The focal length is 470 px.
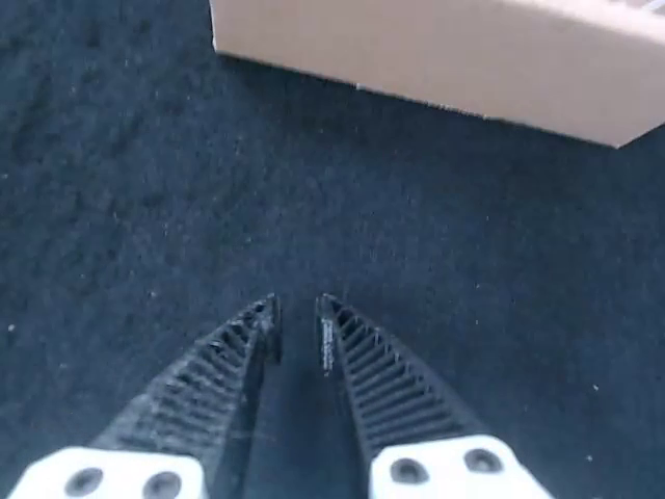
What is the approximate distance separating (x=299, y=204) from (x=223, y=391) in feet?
0.294

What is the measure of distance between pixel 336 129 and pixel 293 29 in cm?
3.8

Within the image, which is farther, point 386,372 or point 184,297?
point 184,297

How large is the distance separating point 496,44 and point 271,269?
10.6cm

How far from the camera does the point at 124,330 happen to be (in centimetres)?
15.2

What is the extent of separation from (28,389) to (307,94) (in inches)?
5.45

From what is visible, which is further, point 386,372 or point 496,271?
point 496,271

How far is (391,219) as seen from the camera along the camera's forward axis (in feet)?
0.579

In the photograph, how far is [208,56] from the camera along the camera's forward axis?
18.1 cm

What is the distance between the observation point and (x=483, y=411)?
0.164 metres

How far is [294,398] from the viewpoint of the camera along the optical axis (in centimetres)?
15.5

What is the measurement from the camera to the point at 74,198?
160 mm

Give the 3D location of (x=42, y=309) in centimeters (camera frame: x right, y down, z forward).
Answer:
(-9.0, 2.0, 15.0)

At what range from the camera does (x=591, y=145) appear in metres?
0.200

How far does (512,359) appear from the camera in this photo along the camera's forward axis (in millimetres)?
171

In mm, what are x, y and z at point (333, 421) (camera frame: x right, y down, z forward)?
(2, 58, 156)

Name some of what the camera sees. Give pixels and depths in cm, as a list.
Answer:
- box (437, 52): 16.5 cm
